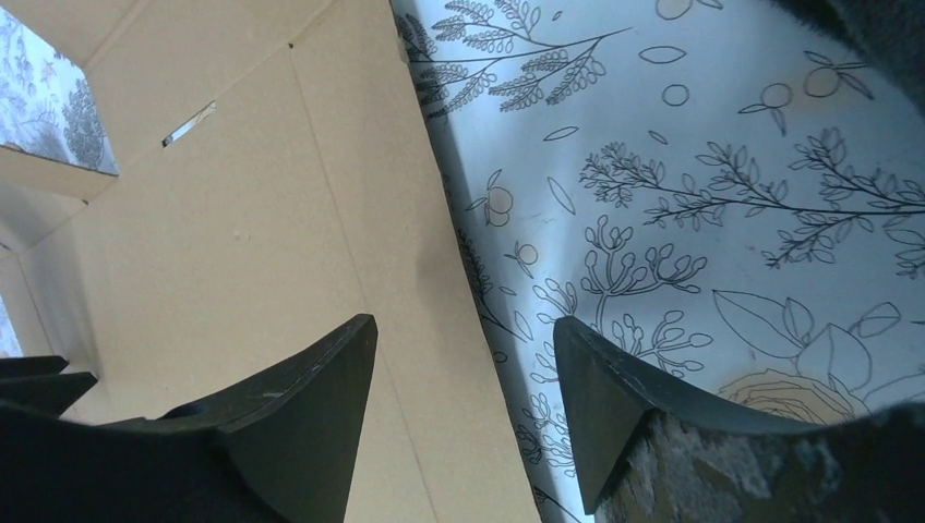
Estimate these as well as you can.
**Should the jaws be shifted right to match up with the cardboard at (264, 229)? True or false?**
False.

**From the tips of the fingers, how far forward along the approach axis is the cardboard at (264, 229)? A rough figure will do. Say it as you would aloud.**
Seventy-nine millimetres.

